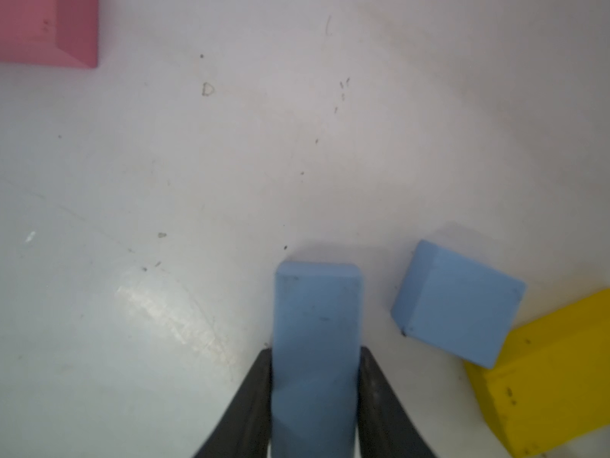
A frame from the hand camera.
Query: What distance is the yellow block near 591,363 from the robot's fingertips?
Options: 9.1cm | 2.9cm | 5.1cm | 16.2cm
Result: 9.1cm
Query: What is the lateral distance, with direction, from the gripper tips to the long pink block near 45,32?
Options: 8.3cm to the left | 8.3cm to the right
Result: 8.3cm to the left
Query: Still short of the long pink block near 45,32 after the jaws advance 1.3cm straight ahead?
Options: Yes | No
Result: Yes
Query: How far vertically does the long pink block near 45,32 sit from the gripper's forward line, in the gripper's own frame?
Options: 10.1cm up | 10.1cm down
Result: 10.1cm up
